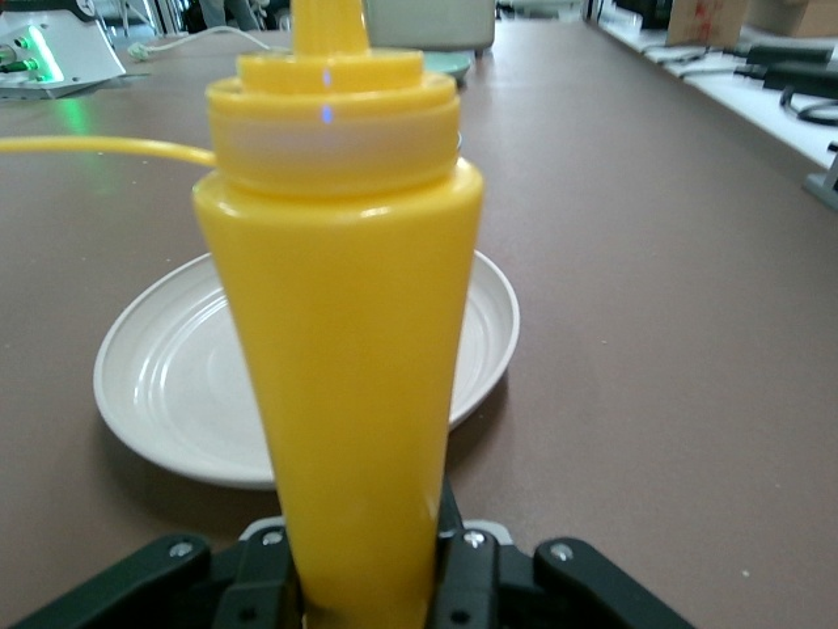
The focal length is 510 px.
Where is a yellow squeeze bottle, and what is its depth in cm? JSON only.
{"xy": [338, 206], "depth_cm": 7.0}
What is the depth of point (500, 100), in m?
0.685
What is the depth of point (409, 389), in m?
0.086
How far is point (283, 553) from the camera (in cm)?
11.2
